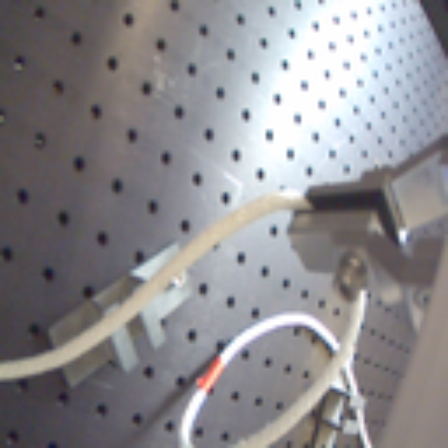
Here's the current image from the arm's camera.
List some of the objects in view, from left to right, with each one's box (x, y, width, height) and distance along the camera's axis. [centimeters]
1. gray metal bracket: [49, 245, 143, 143], 18.2 cm
2. white cable: [178, 312, 193, 136], 29.7 cm

